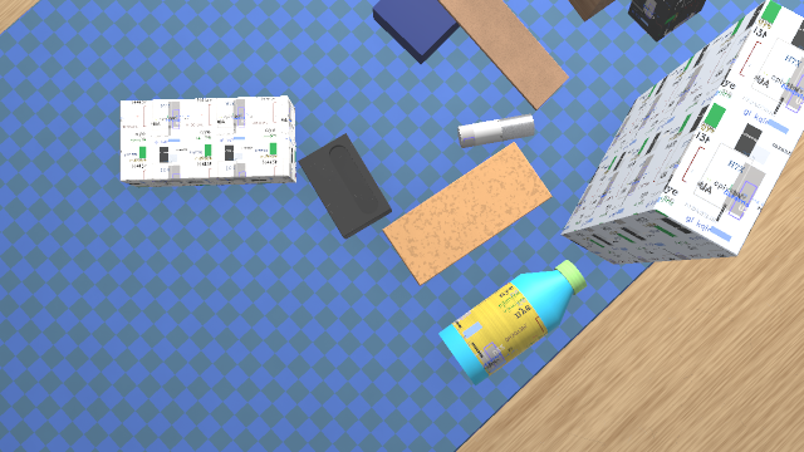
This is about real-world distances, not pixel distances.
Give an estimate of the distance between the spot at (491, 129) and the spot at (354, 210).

0.149 m

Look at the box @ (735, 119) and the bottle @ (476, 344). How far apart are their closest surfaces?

0.022 m

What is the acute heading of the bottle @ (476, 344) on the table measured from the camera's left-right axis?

35°

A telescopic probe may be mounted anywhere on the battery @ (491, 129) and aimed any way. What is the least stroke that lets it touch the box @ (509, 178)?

0.005 m

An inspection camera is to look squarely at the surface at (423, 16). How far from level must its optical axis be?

90°

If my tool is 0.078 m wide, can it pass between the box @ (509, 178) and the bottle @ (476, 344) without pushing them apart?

No

